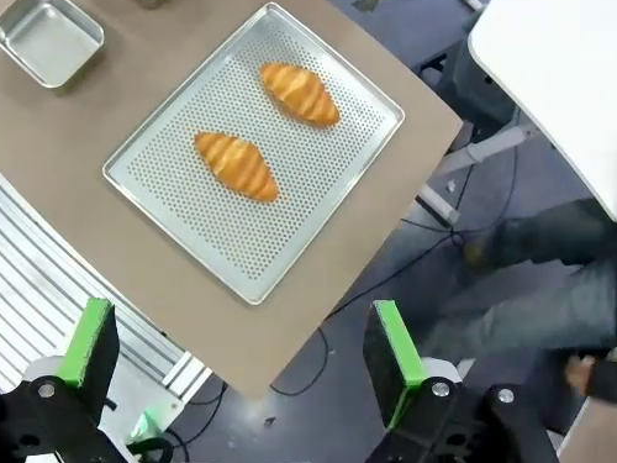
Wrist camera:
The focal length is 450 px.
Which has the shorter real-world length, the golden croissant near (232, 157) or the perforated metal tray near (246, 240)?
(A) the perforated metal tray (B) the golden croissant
(B) the golden croissant
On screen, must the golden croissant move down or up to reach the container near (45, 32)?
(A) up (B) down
(A) up
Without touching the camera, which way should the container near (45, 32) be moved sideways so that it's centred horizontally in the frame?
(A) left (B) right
(B) right
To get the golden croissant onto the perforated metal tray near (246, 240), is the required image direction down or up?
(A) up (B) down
(B) down
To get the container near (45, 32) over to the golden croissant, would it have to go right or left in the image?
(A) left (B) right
(B) right
